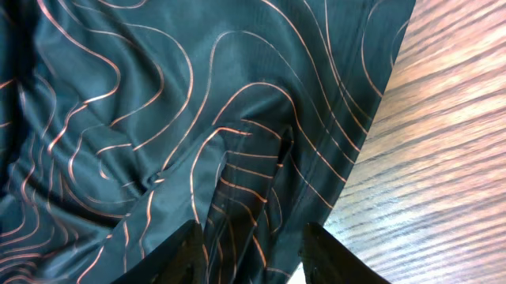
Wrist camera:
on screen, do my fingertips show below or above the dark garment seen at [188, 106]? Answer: below
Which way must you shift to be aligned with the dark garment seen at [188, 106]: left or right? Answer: left
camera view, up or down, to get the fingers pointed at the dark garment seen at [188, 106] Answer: up
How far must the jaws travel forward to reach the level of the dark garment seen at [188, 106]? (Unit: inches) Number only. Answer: 2.4
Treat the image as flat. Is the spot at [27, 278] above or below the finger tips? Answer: below
